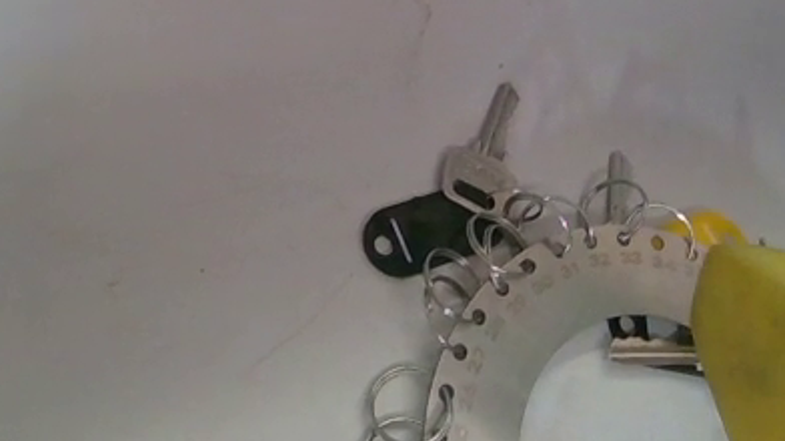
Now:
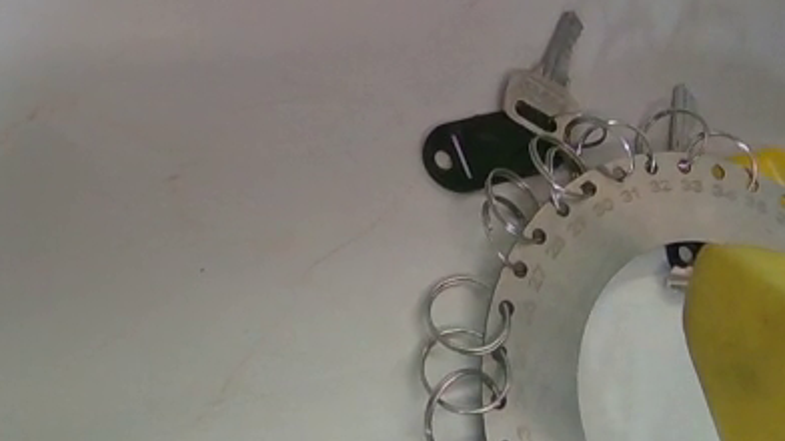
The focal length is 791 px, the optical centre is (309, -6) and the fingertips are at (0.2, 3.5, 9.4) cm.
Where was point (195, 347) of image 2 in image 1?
out of view
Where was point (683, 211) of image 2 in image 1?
[623, 284]
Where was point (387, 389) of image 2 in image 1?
out of view
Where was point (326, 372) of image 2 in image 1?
out of view
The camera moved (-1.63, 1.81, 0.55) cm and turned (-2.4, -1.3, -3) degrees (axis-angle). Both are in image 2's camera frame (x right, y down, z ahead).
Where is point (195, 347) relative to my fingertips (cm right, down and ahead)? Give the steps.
Same point in image 1: out of view, so can't triangulate
Depth by eye ≈ 19.7 cm
Right of the camera = (x - centre x) · depth / focal length = (195 - 309) · 19.7 / 791 = -2.8 cm
Down from the camera = (y - centre y) · depth / focal length = (347 - (-6)) · 19.7 / 791 = 8.8 cm
Offset = (right, down, depth) - fingertips = (-2.8, 8.8, 19.7) - (0.2, 3.5, 9.4) = (-3.0, 5.3, 10.3) cm
Would closing now pinch that exact spot? no
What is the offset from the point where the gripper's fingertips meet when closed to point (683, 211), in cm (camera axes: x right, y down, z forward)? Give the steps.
Same point in image 1: (623, 284)
Lens distortion: small
Without the rotation = (623, 284) rotated by (2.4, 1.3, 3) degrees = (624, 266)
Shift in x = 624 - 683 = -59 px
Pixels from centre = 624 - 309 = 315 px
Depth = (focal length · move right - pixels from centre · move ahead) / shift = (791 · (-1.63) - 315 · 0.55) / (-59) = (-1289.33 - 173.25) / (-59) = -1462.58 / (-59) = 24.8 cm
Right of the camera = (x - centre x) · depth / focal length = (683 - 309) · 24.8 / 791 = 11.7 cm
Down from the camera = (y - centre y) · depth / focal length = (211 - (-6)) · 24.8 / 791 = 6.8 cm
Offset = (right, down, depth) - fingertips = (11.7, 6.8, 24.8) - (0.2, 3.5, 9.4) = (11.5, 3.3, 15.4) cm
Would closing now pinch that exact spot? no
